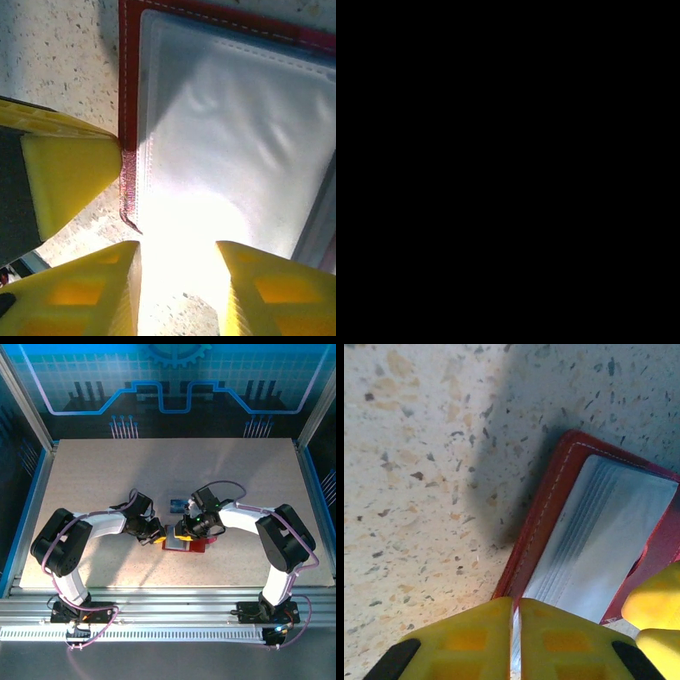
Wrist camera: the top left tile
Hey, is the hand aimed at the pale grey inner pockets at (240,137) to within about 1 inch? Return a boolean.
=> False
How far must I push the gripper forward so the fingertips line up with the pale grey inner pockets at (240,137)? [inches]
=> Approximately 0.4 inches.
